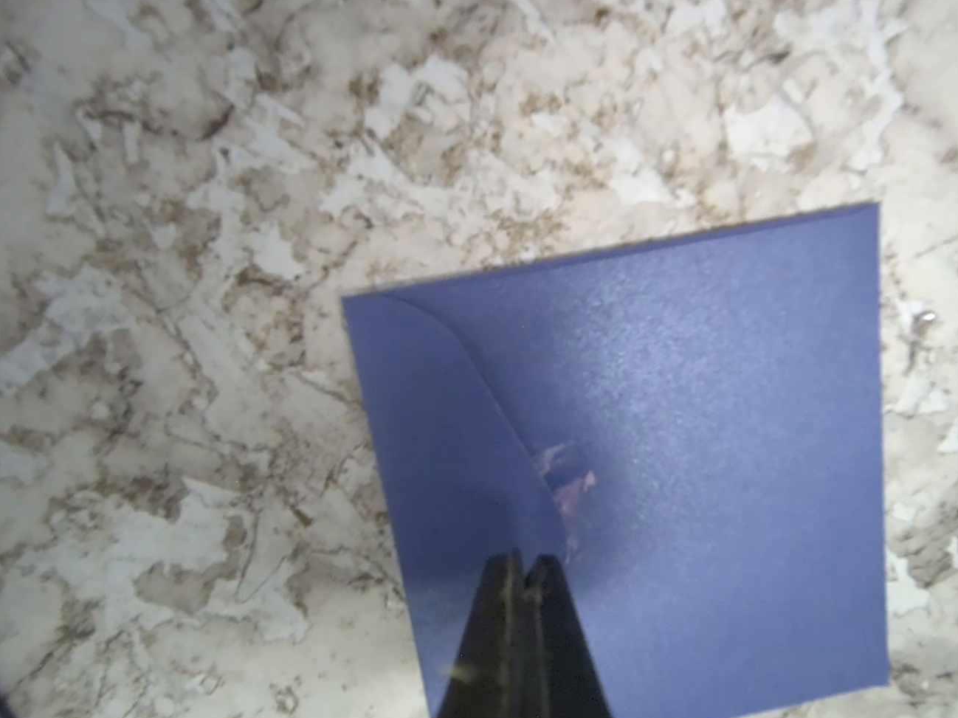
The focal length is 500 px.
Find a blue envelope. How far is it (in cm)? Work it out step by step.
Location: (703, 427)
Endpoints: (394, 533), (882, 448)
Apparent size = √((882 − 394)² + (533 − 448)²) = 495 px
Physical size ≈ 10.6 cm
Distance from the camera = focal length × physical size / apparent size = 500 × 10.6 / 495 = 10.7 cm
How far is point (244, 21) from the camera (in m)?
0.089
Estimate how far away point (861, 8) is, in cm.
9.4
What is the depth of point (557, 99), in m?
0.094
